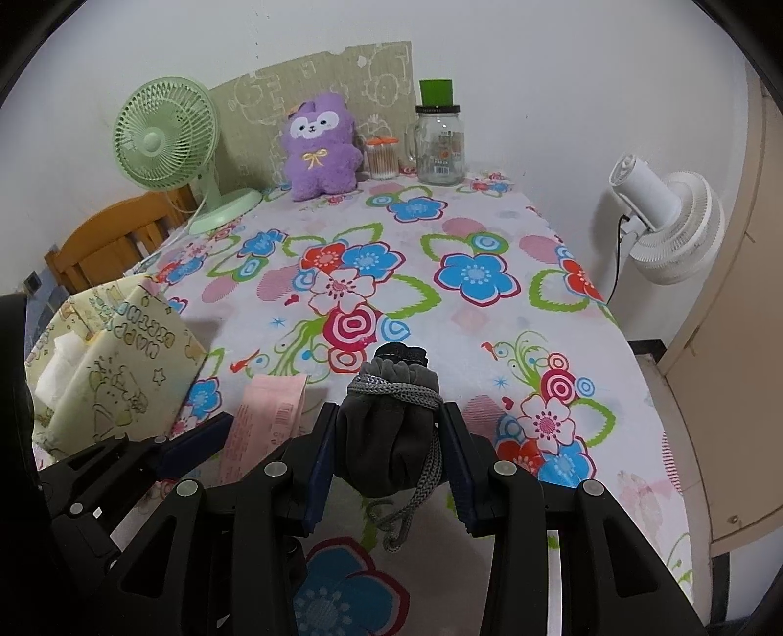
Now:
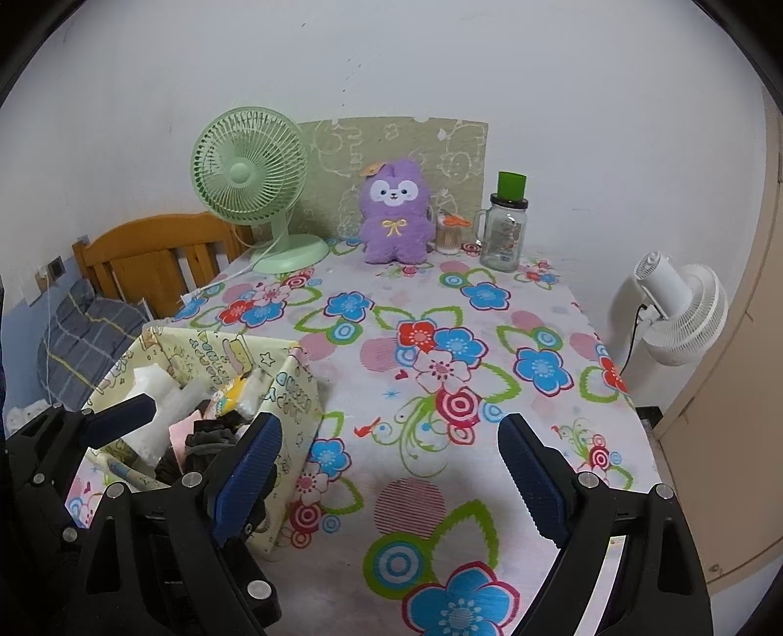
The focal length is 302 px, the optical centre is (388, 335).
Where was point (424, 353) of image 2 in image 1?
[324, 274]
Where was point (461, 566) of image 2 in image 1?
[325, 541]
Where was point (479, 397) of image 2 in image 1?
[379, 312]
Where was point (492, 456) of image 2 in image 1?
hidden
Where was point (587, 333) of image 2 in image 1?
[544, 236]
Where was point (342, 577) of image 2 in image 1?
hidden
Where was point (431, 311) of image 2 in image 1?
[346, 232]
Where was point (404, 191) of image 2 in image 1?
[323, 122]
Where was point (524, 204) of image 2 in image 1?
[455, 108]
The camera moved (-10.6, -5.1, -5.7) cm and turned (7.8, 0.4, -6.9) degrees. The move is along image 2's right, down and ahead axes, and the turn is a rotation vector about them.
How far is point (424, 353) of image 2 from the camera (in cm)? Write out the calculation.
Match in image 1: (324, 274)
Lens distortion: small
Without the rotation = (324, 274) rotated by (-7.8, -0.4, 6.9) degrees = (328, 309)
Shift in x = 328 - 424 = -96 px
Pixels from centre = 328 - 388 = -60 px
Depth = (focal length * move right - pixels from centre * move ahead) / shift = (302 * (-10.6) - (-60) * (-5.7)) / (-96) = (-3201.2 - 342) / (-96) = -3543.2 / (-96) = 36.9 cm
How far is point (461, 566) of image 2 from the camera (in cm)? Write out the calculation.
Match in image 1: (325, 541)
Lens distortion: too large to triangulate
Depth by eye ~ 17.5 cm
